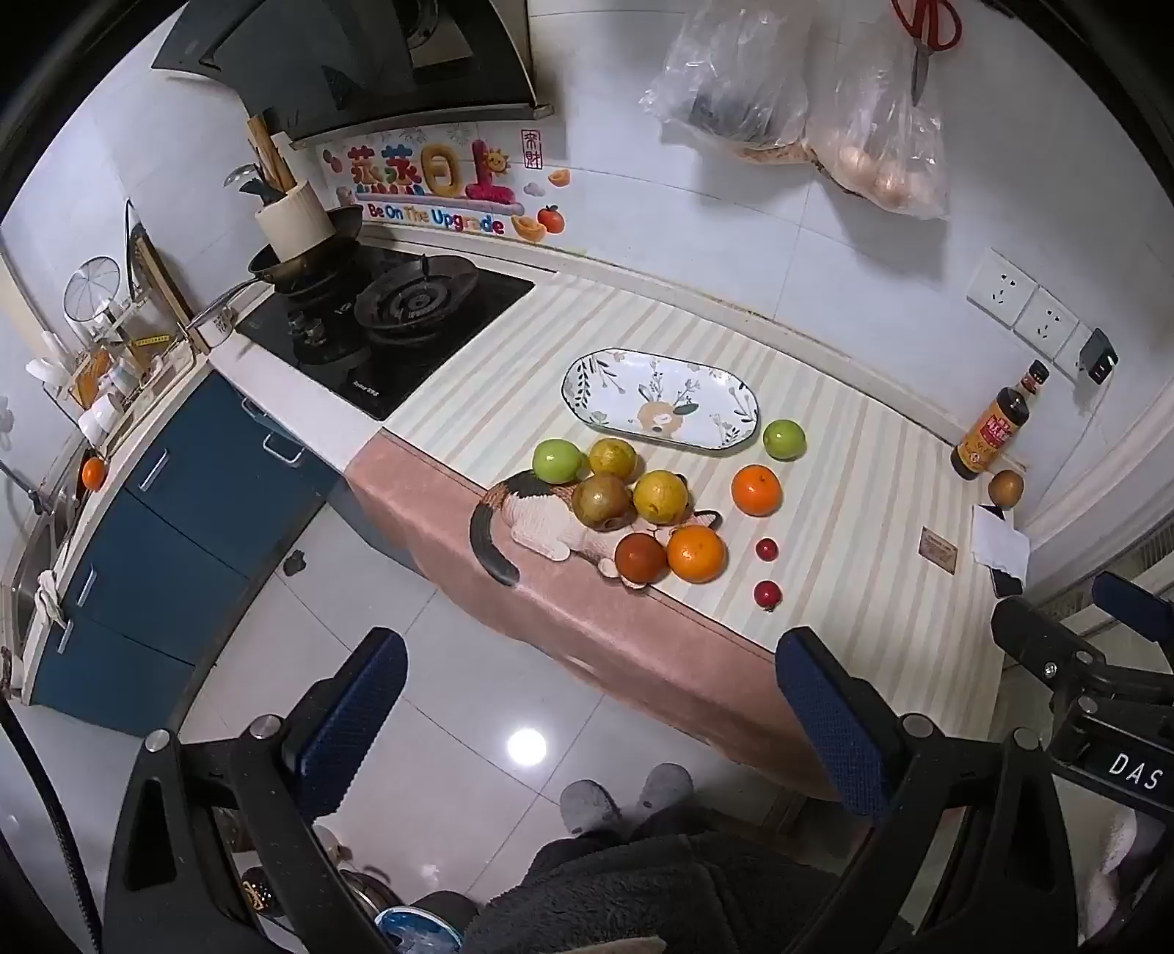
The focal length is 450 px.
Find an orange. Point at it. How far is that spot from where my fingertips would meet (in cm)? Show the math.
Where the fingertips would meet: at (589, 615), depth ≈ 13.1 cm
Orange: at (695, 548), depth ≈ 47.3 cm
Ahead = object depth − fingertip depth = 47.3 − 13.1 = 34.2 cm
Right of the fingertips ≈ 11.3 cm
Down from the fingertips ≈ 1.9 cm
Straight-line distance = √(ahead² + right² + down²) = √(34.2² + 11.3² + 1.9²) = 36.1 cm
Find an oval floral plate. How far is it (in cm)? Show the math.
Pixel: (621, 392)
Edges: (563, 379), (758, 419)
Apparent span = √((758 − 563)² + (419 − 379)²) = 199 px
Physical span ≈ 28.3 cm
Depth = focal length × physical span / apparent span = 450 × 28.3 / 199 = 64.0 cm
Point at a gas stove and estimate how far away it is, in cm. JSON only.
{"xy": [368, 329], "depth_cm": 69.2}
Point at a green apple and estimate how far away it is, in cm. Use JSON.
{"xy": [784, 439], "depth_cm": 55.1}
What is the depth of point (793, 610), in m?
0.479
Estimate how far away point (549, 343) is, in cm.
71.2
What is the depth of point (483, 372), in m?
0.682
